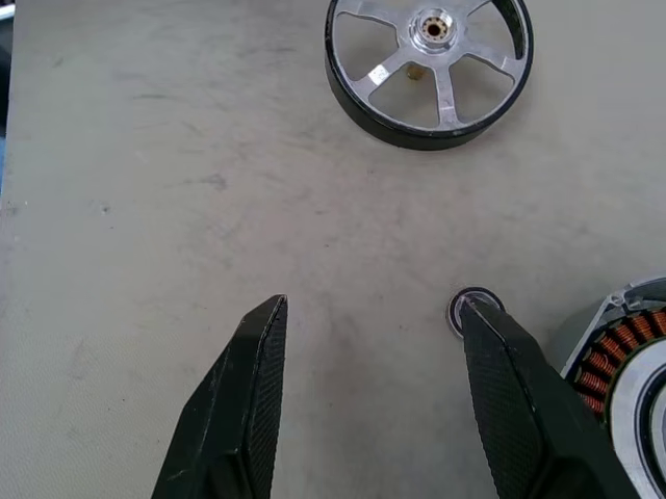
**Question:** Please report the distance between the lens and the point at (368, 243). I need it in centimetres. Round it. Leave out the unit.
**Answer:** 14

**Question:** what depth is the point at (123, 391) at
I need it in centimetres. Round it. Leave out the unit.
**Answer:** 13

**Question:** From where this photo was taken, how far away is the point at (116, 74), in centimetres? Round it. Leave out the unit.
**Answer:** 16

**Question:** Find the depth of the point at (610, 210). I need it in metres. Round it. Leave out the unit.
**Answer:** 0.15

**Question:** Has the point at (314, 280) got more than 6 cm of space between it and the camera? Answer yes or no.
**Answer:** yes

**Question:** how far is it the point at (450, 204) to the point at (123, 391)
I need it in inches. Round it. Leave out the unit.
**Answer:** 5

